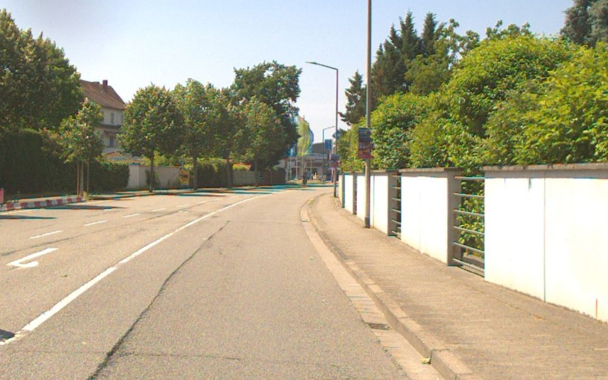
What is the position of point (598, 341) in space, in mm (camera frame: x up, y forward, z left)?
(-1305, 9095, -2663)

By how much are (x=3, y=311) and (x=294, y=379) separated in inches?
170

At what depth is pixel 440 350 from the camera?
8.80m

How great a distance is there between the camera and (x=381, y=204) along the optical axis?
26026 millimetres

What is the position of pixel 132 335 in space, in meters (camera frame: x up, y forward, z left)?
(-1.32, 9.22, 1.63)

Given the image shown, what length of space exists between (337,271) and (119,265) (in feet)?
11.9

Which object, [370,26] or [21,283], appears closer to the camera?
[21,283]

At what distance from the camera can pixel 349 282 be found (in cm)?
1482

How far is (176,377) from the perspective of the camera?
24.8ft

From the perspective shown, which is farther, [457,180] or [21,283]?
[457,180]

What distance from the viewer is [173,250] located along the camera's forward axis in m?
19.8

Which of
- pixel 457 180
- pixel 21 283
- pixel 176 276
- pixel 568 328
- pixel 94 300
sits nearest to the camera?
pixel 568 328

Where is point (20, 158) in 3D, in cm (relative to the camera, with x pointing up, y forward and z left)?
(171, 5476, 1626)

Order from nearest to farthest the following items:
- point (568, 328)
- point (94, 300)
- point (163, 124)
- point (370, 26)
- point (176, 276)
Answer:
1. point (568, 328)
2. point (94, 300)
3. point (176, 276)
4. point (370, 26)
5. point (163, 124)

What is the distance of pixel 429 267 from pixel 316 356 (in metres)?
7.61

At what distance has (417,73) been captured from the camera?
246ft

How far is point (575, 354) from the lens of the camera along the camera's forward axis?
338 inches

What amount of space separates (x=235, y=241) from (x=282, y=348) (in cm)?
1337

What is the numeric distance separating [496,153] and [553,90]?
1.21m

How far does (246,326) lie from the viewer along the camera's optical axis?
33.7 ft

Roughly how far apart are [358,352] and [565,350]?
180 cm

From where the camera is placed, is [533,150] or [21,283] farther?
[21,283]

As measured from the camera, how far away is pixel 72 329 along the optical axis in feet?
31.2
